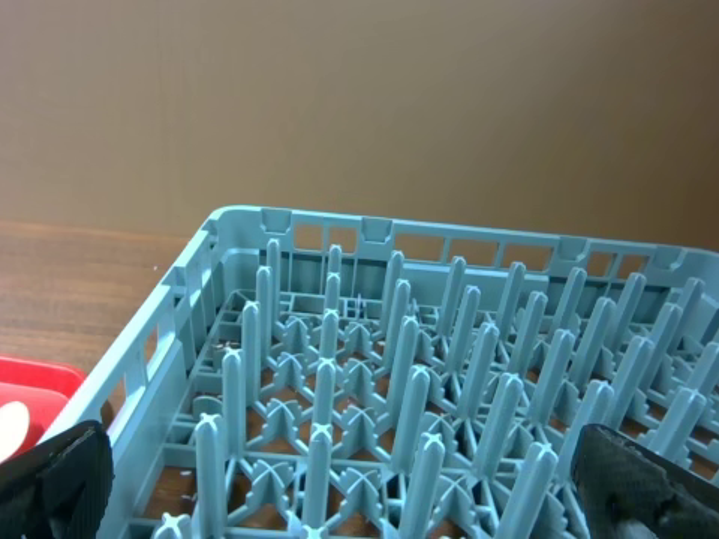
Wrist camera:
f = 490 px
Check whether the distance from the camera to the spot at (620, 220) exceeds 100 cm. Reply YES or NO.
NO.
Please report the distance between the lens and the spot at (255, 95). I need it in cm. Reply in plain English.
The spot at (255, 95) has a depth from the camera of 53.9 cm.
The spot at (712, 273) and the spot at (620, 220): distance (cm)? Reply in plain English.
The Euclidean distance from the spot at (712, 273) to the spot at (620, 220) measures 15.8 cm.
